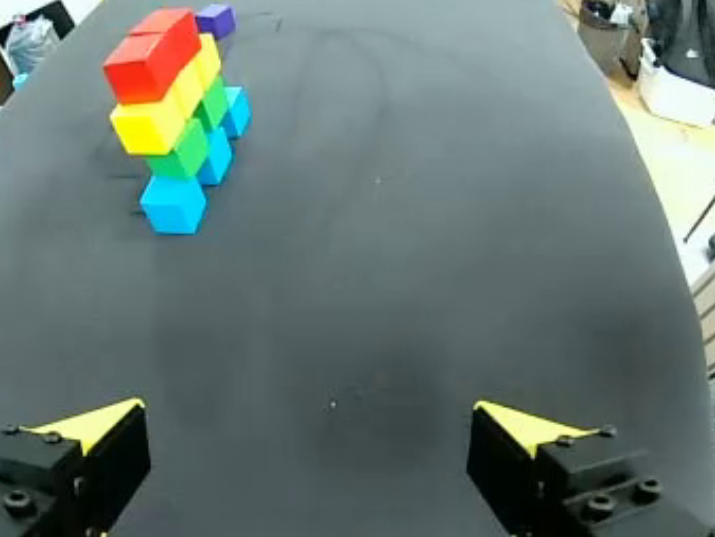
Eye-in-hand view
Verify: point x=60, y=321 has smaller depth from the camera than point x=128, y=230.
yes
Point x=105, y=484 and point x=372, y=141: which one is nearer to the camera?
point x=105, y=484
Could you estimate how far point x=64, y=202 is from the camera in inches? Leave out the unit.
11.9
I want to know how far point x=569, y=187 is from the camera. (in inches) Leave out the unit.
11.7
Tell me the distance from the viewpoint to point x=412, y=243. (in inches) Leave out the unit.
10.8
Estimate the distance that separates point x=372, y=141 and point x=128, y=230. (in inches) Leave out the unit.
7.5
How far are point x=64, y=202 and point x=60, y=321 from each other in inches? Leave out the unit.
4.5
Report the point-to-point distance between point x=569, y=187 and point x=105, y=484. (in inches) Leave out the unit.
12.6
